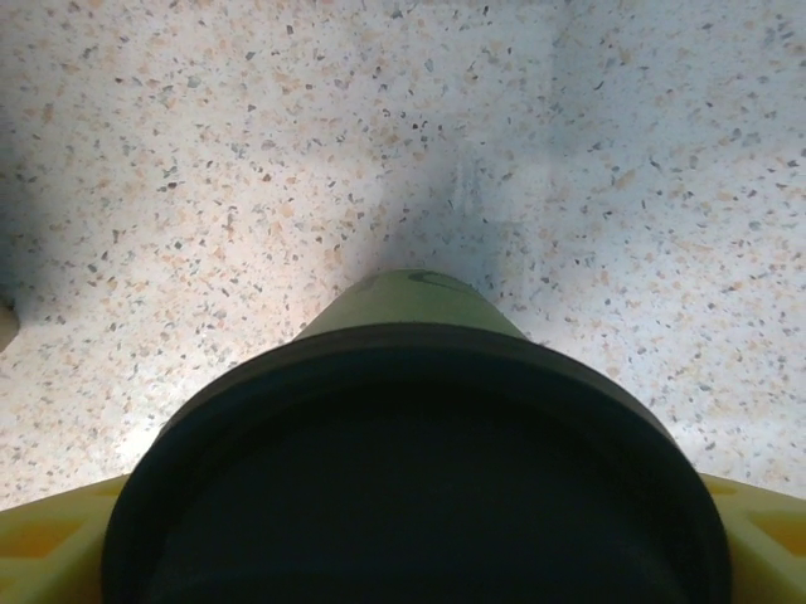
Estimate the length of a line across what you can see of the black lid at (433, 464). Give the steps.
Physical span ≈ 6.7 cm
Opposite edges: (140, 465), (686, 464)
Span in pixels = sqrt((686 - 140)^2 + (465 - 464)^2) = 546 px
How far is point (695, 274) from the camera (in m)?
0.172
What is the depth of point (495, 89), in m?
0.155
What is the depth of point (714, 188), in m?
0.163
